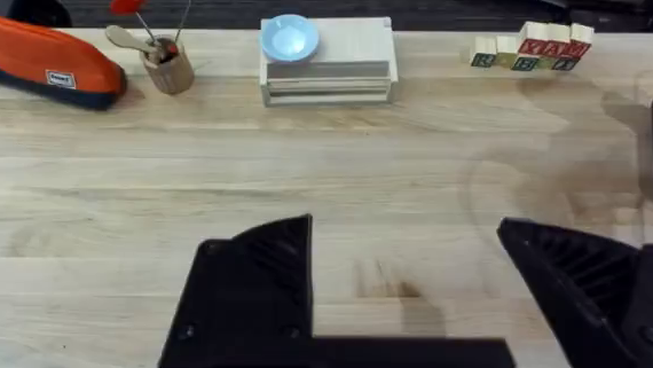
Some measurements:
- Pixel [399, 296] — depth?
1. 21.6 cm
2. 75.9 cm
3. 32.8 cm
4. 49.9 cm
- 4
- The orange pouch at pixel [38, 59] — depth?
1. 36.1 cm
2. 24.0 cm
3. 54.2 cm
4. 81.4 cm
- 3
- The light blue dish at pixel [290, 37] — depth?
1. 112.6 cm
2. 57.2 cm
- 2
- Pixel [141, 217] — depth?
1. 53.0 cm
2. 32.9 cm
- 1
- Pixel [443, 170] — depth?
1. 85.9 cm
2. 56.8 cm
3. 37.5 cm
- 2
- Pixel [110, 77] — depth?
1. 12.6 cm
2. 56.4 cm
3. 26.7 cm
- 2
